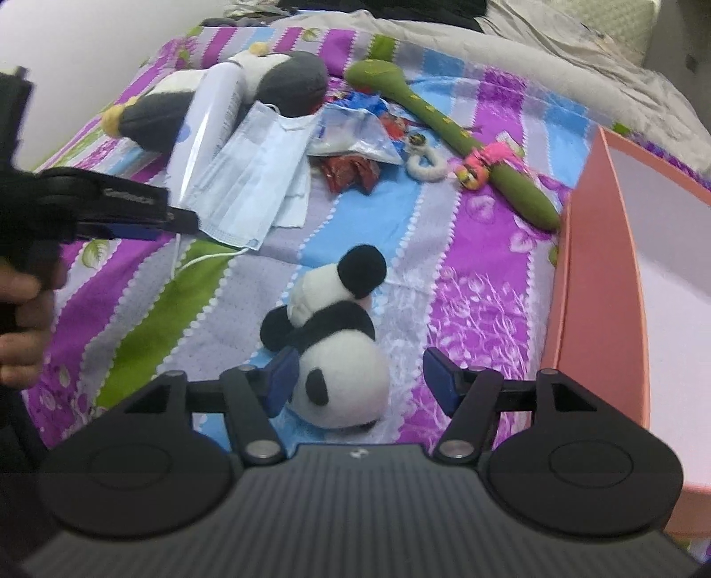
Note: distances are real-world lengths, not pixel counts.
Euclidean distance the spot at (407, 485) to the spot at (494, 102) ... 56.8 centimeters
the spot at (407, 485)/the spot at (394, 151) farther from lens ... the spot at (394, 151)
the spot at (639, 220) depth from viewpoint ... 26.0 centimeters
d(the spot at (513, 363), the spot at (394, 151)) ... 23.2 centimeters
